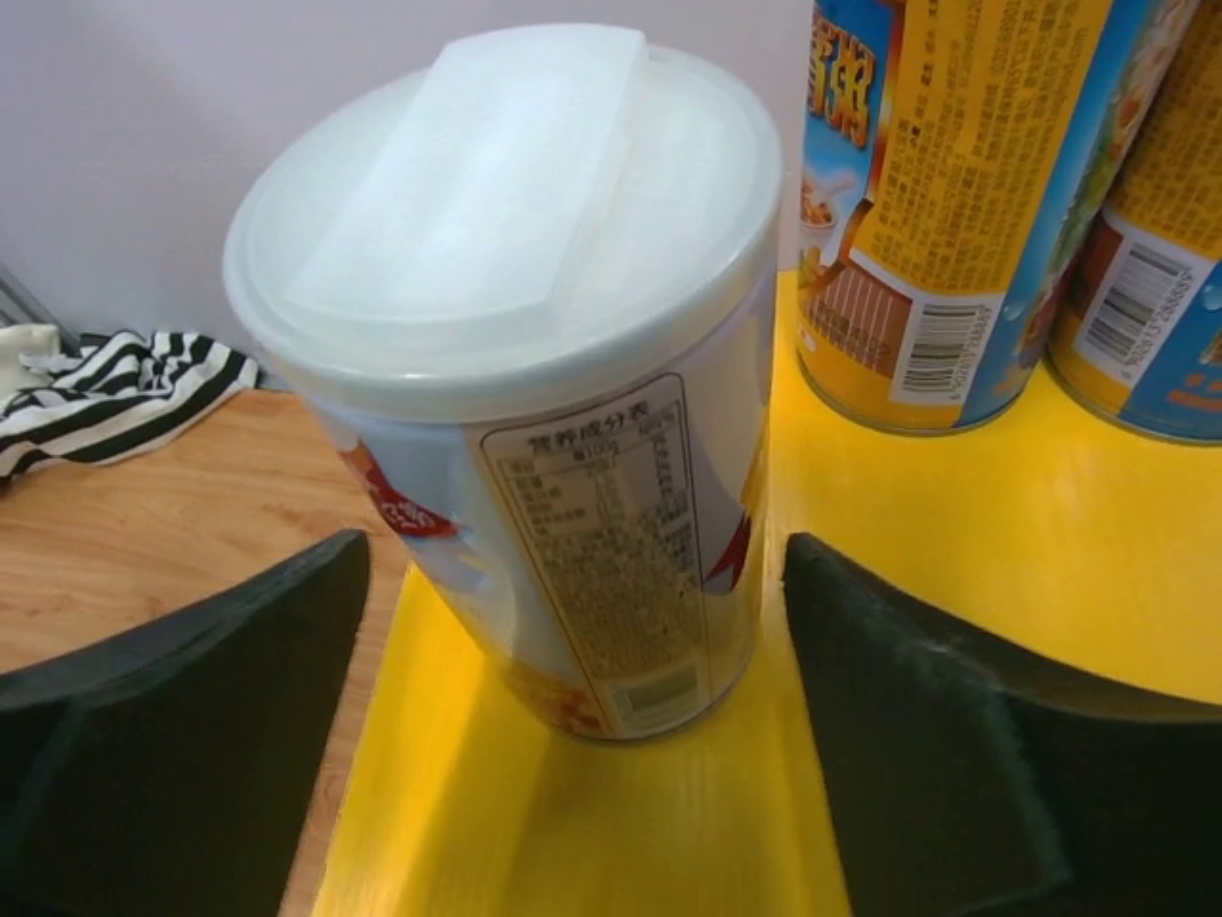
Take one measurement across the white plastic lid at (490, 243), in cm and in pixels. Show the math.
Physical size ≈ 6.5 cm
Edge pixels: (281, 368), (747, 91)
Size in pixels = sqrt((747 - 281)^2 + (368 - 91)^2) = 542 px
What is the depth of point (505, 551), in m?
0.096
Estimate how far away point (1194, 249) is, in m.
0.154
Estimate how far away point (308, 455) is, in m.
0.701
